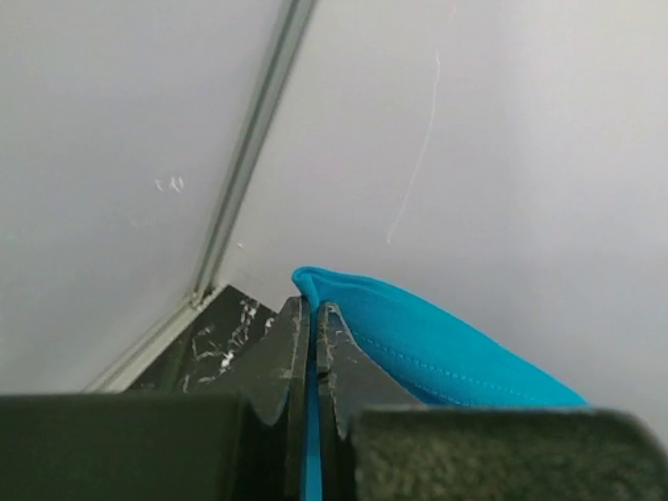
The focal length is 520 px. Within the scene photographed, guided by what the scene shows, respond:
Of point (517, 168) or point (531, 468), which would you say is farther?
point (517, 168)

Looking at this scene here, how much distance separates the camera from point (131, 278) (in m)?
0.609

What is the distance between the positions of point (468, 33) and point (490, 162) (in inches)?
6.01

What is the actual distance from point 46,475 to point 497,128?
63.8 centimetres

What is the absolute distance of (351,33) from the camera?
2.023ft

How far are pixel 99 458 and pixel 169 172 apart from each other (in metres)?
0.559

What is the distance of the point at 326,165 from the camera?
2.328 feet

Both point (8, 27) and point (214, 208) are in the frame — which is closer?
point (8, 27)

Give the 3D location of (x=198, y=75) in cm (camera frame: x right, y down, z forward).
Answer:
(-13.5, -17.3, 50.5)

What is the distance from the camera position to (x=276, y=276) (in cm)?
83.7

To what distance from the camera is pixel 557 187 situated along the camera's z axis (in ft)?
2.035

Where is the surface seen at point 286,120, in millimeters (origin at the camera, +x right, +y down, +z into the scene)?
(-65, -177, 699)

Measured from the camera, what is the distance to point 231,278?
87.1 cm

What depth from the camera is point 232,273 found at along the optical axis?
0.865 metres

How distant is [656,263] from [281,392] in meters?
0.672

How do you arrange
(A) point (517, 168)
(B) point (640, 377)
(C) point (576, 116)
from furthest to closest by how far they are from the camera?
1. (B) point (640, 377)
2. (A) point (517, 168)
3. (C) point (576, 116)

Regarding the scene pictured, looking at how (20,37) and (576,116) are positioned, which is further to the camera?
(576,116)

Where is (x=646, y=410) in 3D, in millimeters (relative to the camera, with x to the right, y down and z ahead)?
(437, 224, 722)

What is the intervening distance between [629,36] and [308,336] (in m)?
0.568

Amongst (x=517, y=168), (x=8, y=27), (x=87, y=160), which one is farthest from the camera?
(x=517, y=168)

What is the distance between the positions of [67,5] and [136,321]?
0.474 metres

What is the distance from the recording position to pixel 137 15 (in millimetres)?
377

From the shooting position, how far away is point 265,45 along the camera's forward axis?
0.608m
